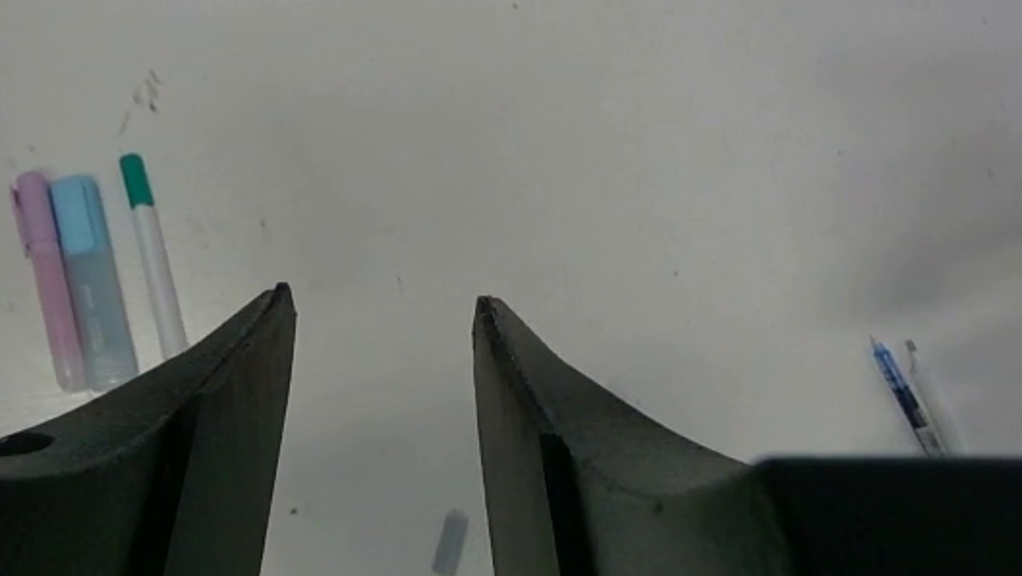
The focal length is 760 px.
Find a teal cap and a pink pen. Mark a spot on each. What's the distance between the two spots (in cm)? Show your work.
Teal cap: at (74, 194), depth ≈ 41.1 cm
Pink pen: at (31, 194), depth ≈ 40.1 cm
Difference in the image plane ≈ 1.8 cm
Depth difference = 41.1 − 40.1 = 1.0 cm
Total distance = √(difference in the image plane² + depth difference²) = √(1.8² + 1.0²) = 2.1 cm
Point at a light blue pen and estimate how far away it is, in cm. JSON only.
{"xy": [885, 362], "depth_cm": 50.3}
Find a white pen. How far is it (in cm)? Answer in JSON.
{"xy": [159, 285], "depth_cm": 42.3}
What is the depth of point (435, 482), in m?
0.43
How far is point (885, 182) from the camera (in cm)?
54.1
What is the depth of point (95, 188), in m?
0.43
